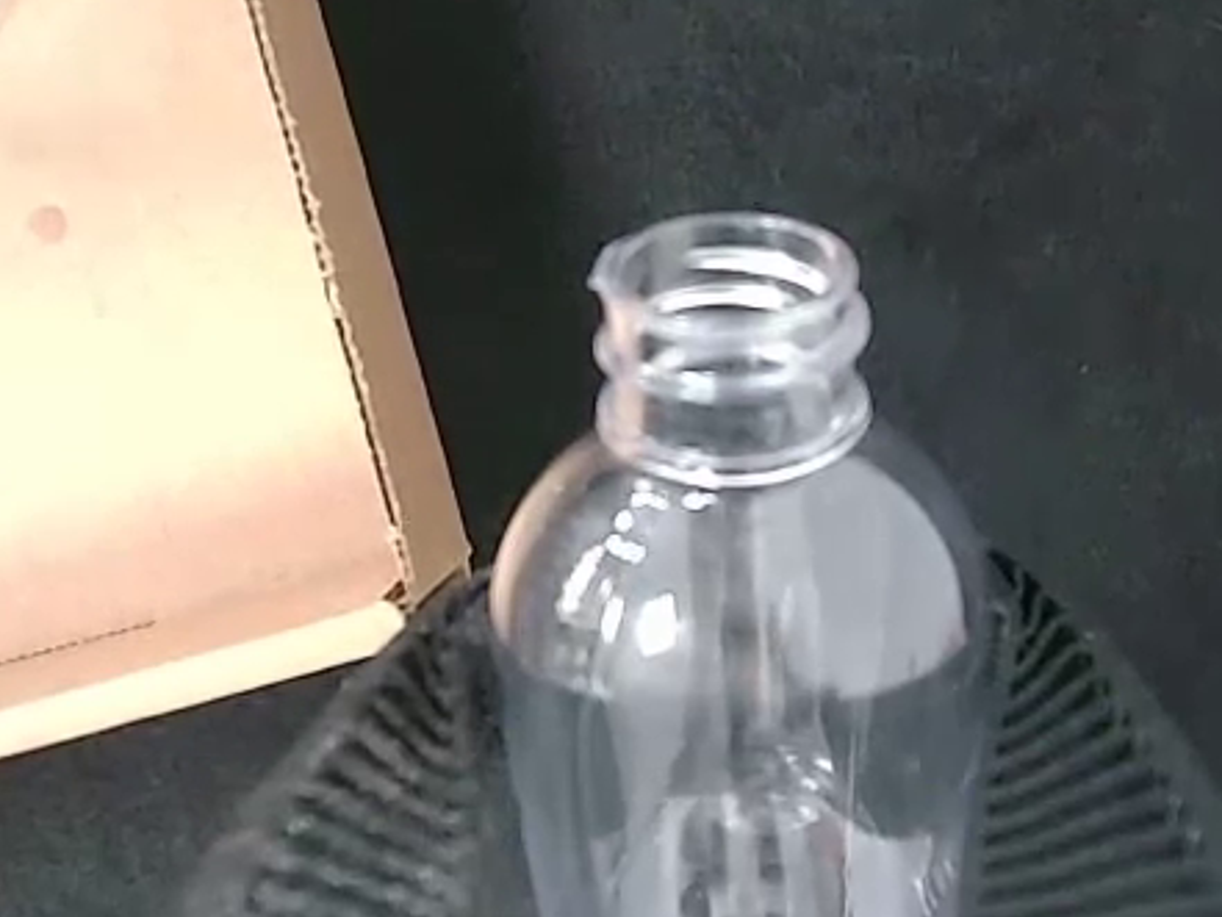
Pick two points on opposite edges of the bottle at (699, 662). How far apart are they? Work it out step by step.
Real size ~ 4.5 cm
Endpoints: (502, 662), (987, 662)
Size in the image = 987 - 502 = 485 px
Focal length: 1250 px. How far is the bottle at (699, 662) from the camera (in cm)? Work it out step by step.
Distance from the camera = focal length * real size / size in the image = 1250 * 4.5 / 485 = 11.6 cm
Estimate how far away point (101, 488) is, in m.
0.207
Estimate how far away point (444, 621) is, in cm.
12.0
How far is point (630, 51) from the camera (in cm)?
21.4
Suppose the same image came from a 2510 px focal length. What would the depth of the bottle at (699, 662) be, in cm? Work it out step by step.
Distance from the camera = focal length * real size / size in the image = 2510 * 4.5 / 485 = 23.3 cm
